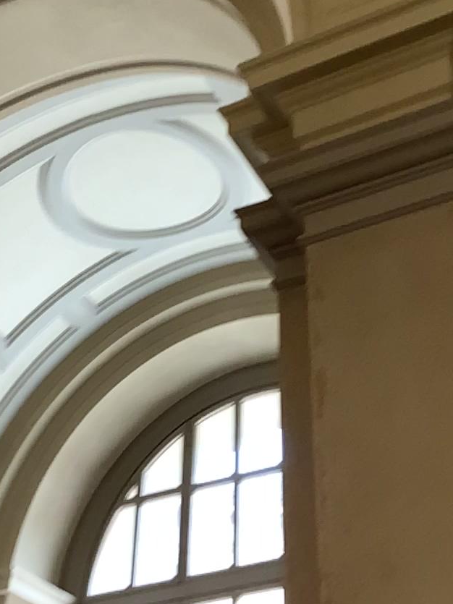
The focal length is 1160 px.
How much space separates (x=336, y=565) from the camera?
9.89 feet

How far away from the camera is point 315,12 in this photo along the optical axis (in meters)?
4.31

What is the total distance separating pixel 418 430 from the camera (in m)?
3.10

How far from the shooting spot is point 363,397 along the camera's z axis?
10.7 feet

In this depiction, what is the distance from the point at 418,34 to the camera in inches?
152

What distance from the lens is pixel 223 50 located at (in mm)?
4716

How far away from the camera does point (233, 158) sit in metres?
4.49

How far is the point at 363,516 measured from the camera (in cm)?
304

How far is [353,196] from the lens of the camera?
12.0ft
